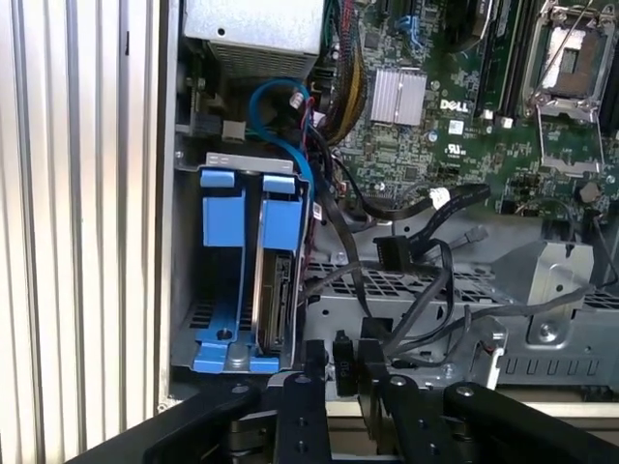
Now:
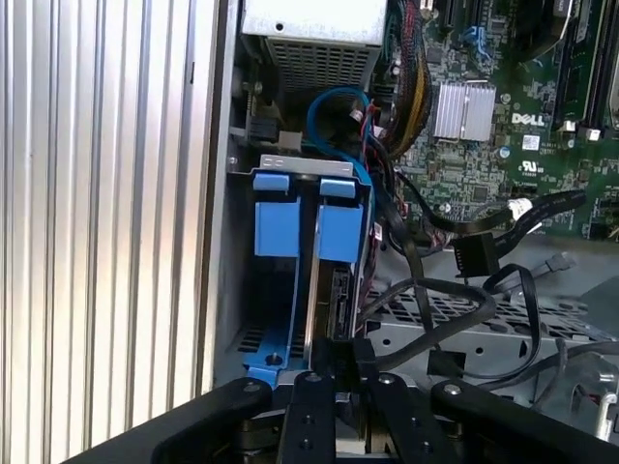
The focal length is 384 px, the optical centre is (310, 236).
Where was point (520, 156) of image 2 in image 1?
[446, 139]
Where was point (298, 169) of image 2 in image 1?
[242, 166]
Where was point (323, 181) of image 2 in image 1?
[266, 178]
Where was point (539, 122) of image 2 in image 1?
[463, 108]
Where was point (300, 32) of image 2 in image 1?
[241, 38]
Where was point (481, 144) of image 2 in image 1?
[412, 128]
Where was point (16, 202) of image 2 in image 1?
out of view
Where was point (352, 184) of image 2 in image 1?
[292, 181]
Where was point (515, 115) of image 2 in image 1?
[443, 101]
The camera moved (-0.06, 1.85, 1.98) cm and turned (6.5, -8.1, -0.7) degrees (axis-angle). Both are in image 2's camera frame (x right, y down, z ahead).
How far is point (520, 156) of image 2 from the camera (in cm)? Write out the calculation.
Same point in image 1: (446, 139)
Lens distortion: small
Without the rotation = (446, 139) rotated by (-6.5, 8.1, 0.7) degrees = (508, 182)
Shift in y = 182 − 156 = 26 px
Pixels from centre = 182 − 236 = -54 px
Depth = (focal length × move down − pixels from centre × move ahead) ÷ shift = (384 × 1.85 − (-54) × 1.98) ÷ 26 = (710.4 − (-106.92)) ÷ 26 = 817.32 ÷ 26 = 31.4 cm
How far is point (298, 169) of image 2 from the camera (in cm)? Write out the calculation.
Same point in image 1: (242, 166)
Lens distortion: small
Without the rotation = (242, 166) rotated by (-6.5, 8.1, 0.7) degrees = (298, 211)
Shift in y = 211 − 169 = 42 px
Pixels from centre = 211 − 236 = -25 px
Depth = (focal length × move down − pixels from centre × move ahead) ÷ shift = (384 × 1.85 − (-25) × 1.98) ÷ 42 = (710.4 − (-49.5)) ÷ 42 = 759.9 ÷ 42 = 18.1 cm
